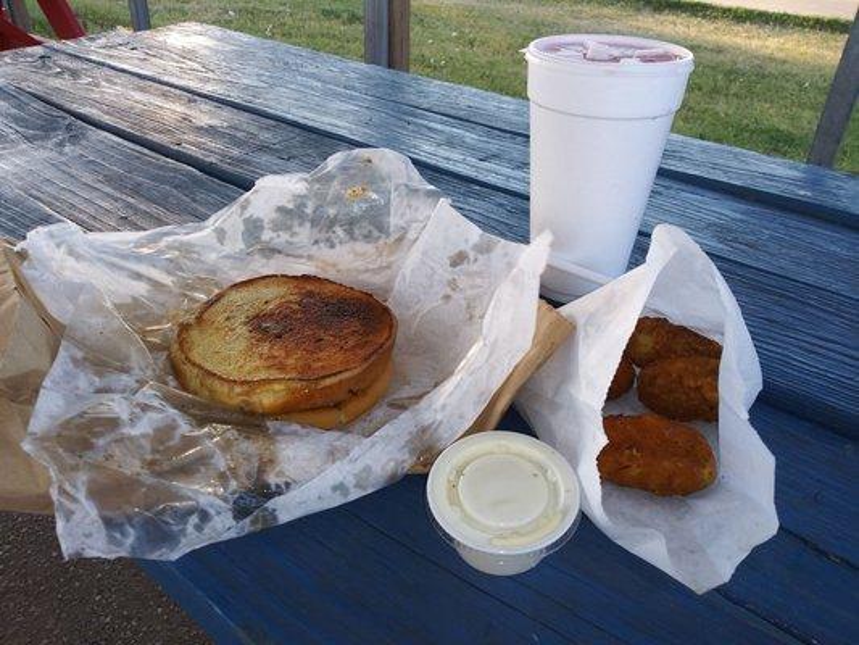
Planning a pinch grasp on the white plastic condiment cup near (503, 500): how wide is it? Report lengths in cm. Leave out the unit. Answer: 7.2
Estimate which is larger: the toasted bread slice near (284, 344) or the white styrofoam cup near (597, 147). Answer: white styrofoam cup
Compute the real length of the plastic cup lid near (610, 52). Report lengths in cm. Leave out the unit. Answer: 9.6
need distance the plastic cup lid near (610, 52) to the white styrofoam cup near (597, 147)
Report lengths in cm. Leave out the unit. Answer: 5.4
